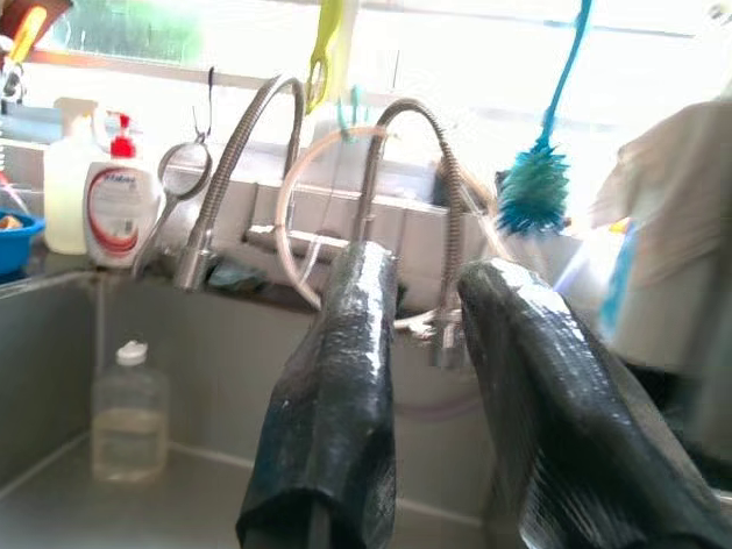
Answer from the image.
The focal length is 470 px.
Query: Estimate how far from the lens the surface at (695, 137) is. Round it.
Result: 37 centimeters
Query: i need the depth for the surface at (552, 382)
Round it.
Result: 6 centimeters
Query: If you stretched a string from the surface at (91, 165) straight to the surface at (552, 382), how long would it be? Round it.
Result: 63 centimeters
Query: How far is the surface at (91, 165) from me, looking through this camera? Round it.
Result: 56 centimeters
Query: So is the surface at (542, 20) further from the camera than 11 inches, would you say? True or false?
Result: true
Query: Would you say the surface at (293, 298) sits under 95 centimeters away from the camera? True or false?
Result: true
